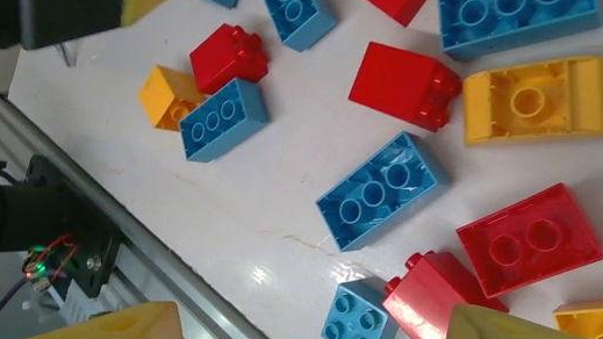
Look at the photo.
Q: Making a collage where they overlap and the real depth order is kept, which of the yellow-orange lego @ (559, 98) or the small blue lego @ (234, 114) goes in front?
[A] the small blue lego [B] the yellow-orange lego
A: B
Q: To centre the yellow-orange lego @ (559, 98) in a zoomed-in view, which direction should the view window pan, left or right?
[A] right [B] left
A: A
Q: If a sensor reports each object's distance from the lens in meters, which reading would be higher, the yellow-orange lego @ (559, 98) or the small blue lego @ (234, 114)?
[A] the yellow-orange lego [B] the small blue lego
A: B
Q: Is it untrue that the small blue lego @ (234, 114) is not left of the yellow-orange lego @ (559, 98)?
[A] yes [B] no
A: A
